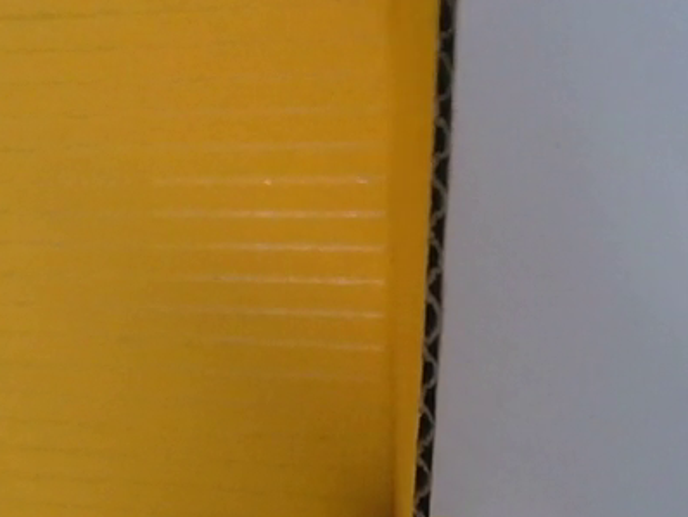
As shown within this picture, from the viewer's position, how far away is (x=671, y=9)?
6.55 inches

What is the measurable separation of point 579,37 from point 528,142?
30 mm

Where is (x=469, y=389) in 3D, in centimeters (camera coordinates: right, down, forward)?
(2.9, 3.0, 15.2)

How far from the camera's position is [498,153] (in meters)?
0.161

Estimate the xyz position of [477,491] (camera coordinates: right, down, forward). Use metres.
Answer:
(0.031, 0.053, 0.149)

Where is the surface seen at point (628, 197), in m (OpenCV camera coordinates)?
(0.070, -0.015, 0.163)

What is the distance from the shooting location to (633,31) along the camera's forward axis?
16.6 centimetres

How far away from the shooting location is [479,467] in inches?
5.90

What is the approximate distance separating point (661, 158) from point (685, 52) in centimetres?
2.7

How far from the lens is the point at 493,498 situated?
14.9 centimetres

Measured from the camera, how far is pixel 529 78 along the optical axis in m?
0.164

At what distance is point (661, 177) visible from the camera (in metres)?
0.163

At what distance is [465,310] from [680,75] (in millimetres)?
81

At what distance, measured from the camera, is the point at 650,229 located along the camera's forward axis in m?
0.162

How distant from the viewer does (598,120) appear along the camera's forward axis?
0.537 ft
